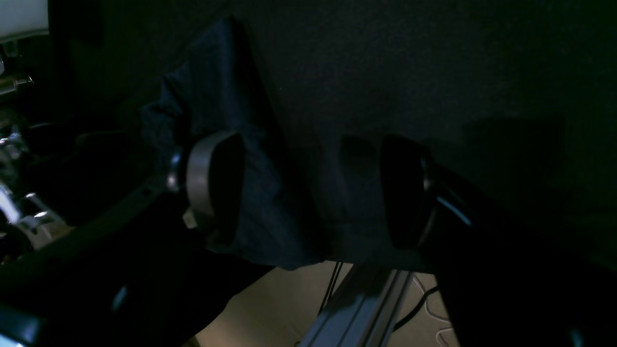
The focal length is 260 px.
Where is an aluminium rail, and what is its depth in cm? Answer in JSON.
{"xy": [361, 304], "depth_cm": 30.6}
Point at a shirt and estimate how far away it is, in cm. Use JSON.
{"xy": [221, 96], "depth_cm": 23.5}
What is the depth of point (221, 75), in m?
0.228
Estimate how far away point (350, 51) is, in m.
0.179
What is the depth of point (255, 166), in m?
0.230
